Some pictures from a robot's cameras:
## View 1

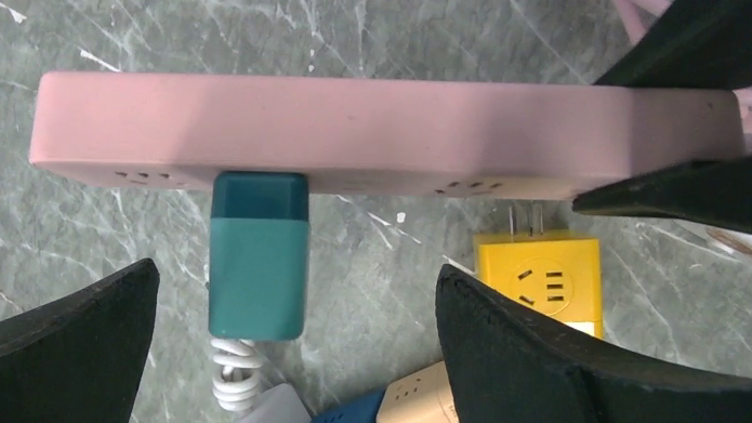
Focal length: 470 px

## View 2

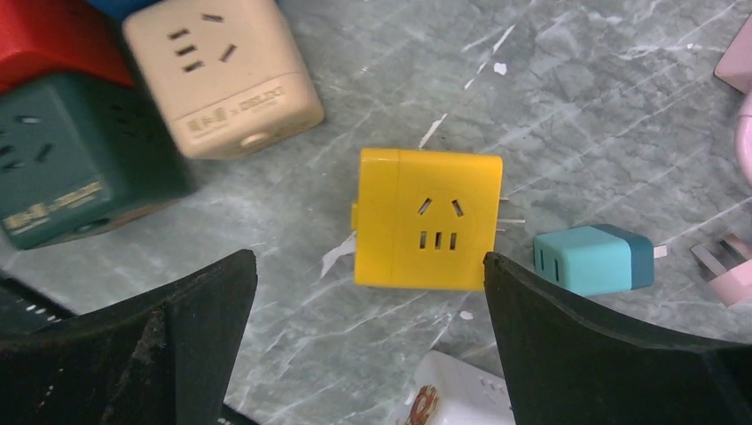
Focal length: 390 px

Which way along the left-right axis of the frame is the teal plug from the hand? Right
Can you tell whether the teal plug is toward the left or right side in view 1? Left
